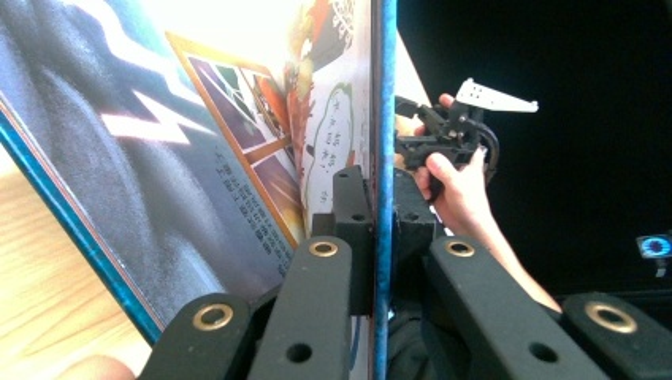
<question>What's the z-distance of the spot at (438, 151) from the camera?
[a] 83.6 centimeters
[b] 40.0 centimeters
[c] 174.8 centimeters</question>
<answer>[b]</answer>
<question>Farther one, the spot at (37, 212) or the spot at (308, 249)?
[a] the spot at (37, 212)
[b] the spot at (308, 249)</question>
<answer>[a]</answer>
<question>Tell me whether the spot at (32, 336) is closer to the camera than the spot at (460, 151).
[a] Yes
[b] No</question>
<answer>[a]</answer>
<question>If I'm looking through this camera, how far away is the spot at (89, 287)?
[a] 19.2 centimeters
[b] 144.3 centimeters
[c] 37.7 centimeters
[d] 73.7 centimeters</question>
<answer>[a]</answer>
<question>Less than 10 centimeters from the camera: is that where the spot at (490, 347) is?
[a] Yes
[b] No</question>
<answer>[a]</answer>
